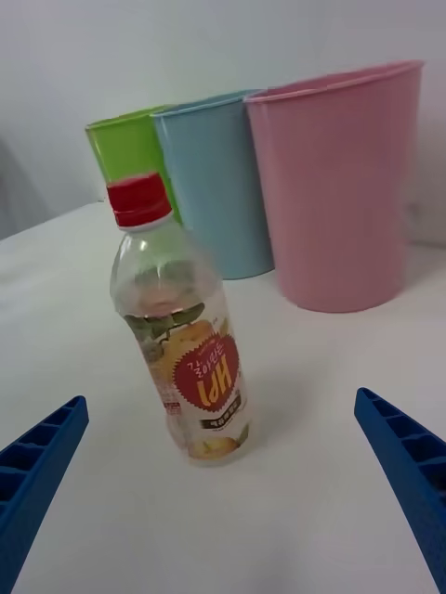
The orange-and-white label is roughly 5.9 cm across.
